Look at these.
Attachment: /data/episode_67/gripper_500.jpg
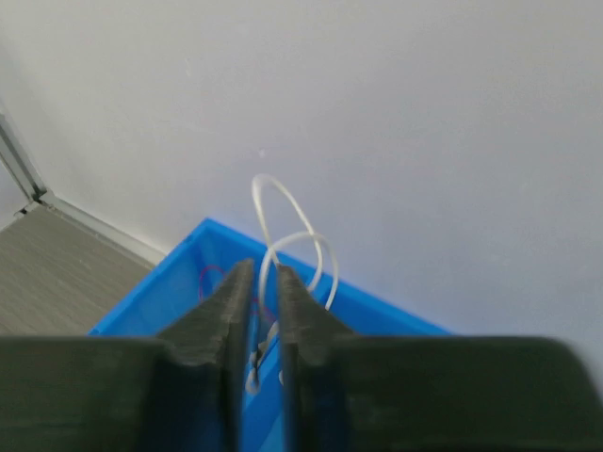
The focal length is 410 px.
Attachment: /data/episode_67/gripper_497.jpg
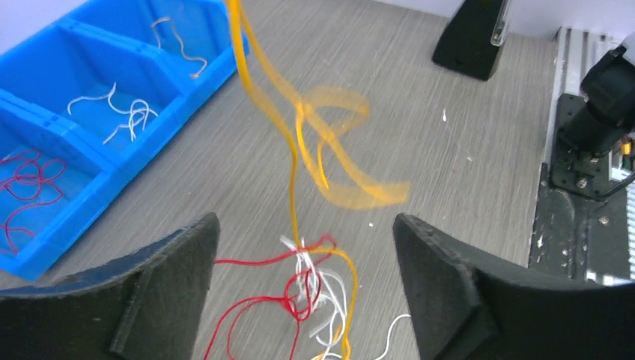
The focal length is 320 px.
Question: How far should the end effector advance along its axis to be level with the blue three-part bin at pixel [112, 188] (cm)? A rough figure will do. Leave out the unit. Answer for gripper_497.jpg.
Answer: 18

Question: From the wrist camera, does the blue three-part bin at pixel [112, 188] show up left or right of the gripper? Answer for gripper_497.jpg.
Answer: left

